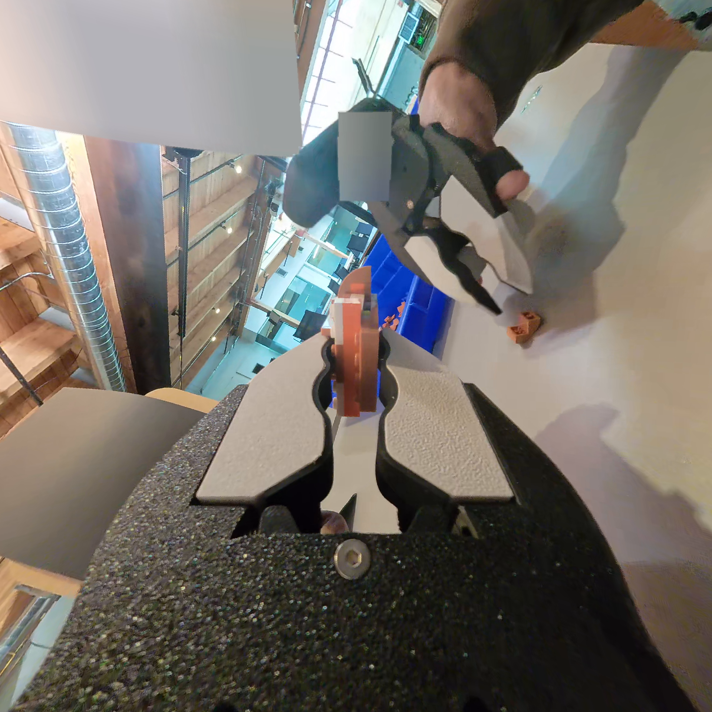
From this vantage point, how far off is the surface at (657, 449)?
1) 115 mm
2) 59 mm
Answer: 1
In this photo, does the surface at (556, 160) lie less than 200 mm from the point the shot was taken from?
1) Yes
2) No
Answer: 2
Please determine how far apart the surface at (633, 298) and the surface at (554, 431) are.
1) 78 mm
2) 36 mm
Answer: 1
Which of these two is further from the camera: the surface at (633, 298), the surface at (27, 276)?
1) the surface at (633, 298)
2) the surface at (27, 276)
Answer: 2
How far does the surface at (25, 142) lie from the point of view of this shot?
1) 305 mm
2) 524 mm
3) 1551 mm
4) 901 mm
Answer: 3
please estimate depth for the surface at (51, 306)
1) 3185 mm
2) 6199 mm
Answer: 1
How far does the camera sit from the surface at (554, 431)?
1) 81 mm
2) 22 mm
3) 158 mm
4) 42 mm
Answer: 3
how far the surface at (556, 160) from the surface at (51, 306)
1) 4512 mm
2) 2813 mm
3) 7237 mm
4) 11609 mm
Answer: 1
